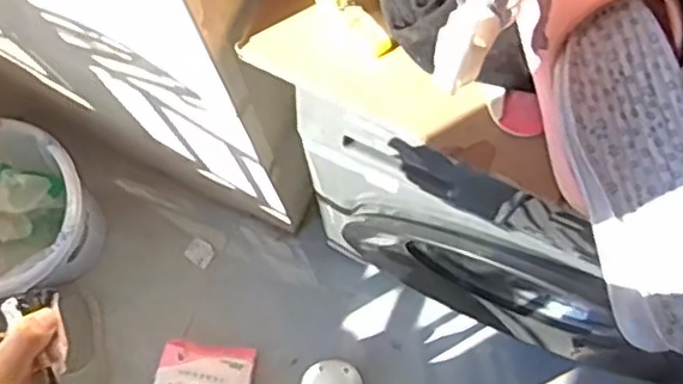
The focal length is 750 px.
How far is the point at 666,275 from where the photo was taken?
0.51 m

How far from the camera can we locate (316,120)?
0.63 m

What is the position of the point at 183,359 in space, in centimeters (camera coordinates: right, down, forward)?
(-26.8, 28.6, 127.1)

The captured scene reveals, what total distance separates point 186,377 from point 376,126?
800mm

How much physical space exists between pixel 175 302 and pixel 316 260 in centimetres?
26.5

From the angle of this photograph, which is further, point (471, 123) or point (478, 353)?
point (478, 353)

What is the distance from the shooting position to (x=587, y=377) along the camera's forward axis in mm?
1309

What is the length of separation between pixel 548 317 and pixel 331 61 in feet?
1.97

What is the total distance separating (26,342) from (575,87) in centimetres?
38.8

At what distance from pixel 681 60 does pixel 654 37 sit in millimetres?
24

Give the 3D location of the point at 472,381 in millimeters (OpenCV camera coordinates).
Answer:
(233, 336, 1322)

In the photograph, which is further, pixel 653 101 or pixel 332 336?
pixel 332 336

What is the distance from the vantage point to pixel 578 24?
0.53 meters

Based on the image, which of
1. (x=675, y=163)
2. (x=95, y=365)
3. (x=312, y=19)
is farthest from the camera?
(x=95, y=365)

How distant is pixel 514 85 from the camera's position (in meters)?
0.57

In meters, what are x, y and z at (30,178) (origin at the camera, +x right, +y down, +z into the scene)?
(-0.476, -0.019, 1.156)

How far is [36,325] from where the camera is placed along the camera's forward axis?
1.424 feet

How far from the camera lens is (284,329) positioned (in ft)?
4.43

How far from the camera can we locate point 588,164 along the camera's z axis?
516 mm

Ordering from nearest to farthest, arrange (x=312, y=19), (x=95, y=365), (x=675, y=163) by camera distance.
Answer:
(x=675, y=163), (x=312, y=19), (x=95, y=365)

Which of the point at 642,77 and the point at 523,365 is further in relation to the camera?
the point at 523,365

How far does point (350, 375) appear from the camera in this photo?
126.6 centimetres
